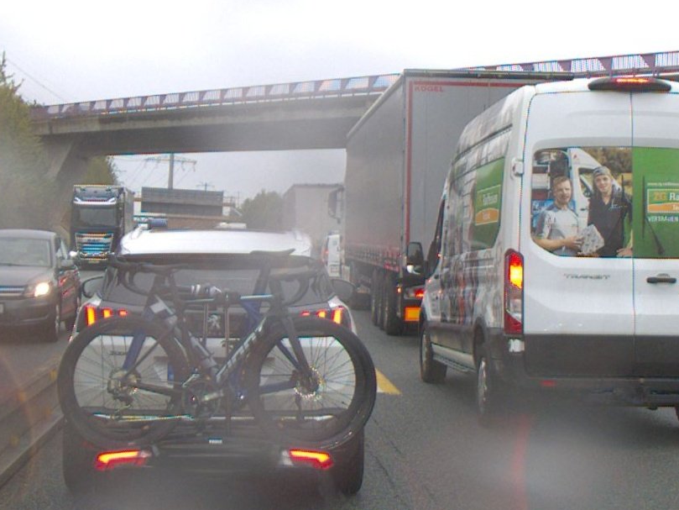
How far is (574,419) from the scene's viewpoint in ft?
34.0

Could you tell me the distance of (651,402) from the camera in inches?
410

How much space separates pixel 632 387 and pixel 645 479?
4.35 ft

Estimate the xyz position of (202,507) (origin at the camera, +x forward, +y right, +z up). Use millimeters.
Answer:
(6798, -689, -1209)

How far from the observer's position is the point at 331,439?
693cm

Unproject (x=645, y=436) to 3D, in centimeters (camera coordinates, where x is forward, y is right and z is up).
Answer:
(1104, 246, -139)

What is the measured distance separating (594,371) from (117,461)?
4771 millimetres

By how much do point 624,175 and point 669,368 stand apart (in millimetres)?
1457

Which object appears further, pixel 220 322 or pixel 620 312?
pixel 620 312

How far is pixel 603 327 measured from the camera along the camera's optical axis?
413 inches

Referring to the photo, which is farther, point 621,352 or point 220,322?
point 621,352

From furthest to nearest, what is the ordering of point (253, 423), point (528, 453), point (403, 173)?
point (403, 173), point (528, 453), point (253, 423)

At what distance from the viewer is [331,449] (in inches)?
274

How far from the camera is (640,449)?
10410mm

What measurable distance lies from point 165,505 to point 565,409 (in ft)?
14.2

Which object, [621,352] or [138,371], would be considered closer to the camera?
[138,371]

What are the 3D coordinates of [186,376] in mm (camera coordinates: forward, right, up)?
(6910, -783, -592)

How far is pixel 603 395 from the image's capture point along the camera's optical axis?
34.2 feet

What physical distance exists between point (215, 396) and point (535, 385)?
13.7 ft

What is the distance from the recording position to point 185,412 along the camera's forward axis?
6875mm

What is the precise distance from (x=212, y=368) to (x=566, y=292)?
13.5 feet

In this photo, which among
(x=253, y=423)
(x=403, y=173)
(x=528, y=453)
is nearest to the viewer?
(x=253, y=423)

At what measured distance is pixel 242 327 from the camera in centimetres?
715
